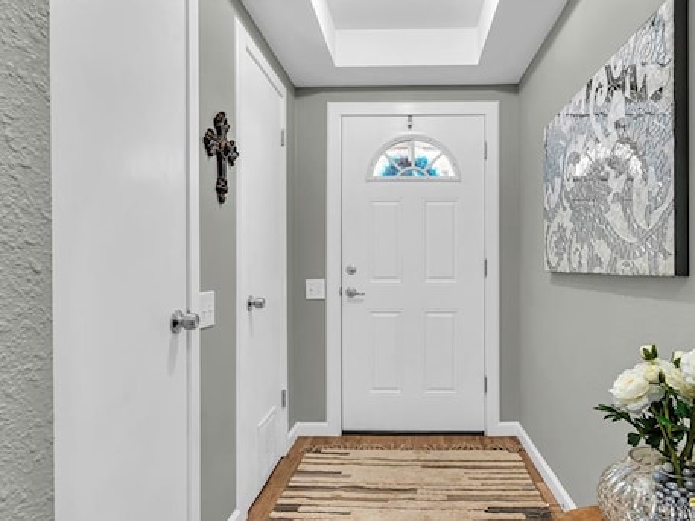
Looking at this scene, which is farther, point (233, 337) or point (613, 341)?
point (233, 337)

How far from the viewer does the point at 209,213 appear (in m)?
2.11

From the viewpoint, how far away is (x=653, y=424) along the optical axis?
36.7 inches

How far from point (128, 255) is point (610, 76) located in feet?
4.92

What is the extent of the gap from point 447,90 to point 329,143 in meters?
0.80

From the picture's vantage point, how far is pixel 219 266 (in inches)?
87.9

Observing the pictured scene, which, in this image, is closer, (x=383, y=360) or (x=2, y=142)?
(x=2, y=142)

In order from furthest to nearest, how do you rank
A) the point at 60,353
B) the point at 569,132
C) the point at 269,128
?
the point at 269,128 > the point at 569,132 > the point at 60,353

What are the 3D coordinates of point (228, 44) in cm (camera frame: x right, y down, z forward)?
(-45, -83, 234)

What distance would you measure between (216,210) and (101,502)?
109 centimetres

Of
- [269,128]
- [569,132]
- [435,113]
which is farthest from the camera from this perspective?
[435,113]

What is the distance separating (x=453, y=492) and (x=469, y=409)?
92cm

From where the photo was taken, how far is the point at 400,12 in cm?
310

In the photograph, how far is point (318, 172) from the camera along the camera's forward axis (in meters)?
3.69

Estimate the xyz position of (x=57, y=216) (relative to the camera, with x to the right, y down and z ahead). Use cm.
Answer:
(-57, -9, 122)

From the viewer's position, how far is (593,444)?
6.75ft

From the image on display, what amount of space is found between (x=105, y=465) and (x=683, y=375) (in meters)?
1.22

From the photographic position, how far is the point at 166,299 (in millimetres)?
1739

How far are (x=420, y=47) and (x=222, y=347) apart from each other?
204cm

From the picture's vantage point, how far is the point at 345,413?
369 centimetres

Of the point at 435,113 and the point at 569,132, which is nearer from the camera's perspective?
the point at 569,132

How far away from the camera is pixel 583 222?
206 centimetres

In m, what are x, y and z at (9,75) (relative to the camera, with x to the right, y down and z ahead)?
(-0.34, -0.19, 0.63)
